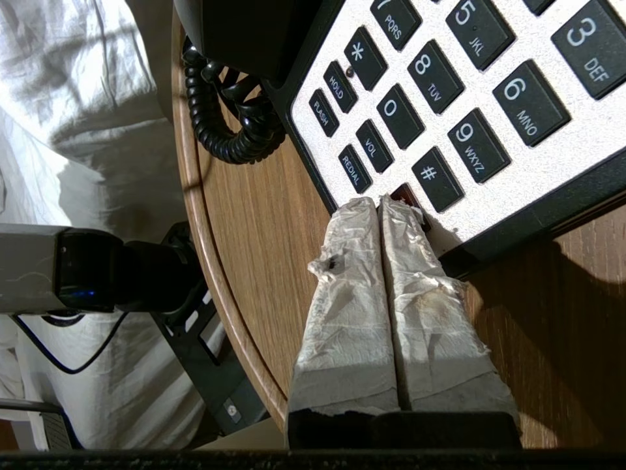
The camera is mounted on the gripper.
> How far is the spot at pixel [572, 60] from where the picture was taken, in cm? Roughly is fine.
About 7cm.
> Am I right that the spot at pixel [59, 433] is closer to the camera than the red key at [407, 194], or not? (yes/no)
No.
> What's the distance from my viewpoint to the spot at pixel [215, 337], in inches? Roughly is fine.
About 20in.
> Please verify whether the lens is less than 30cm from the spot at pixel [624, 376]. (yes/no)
Yes.
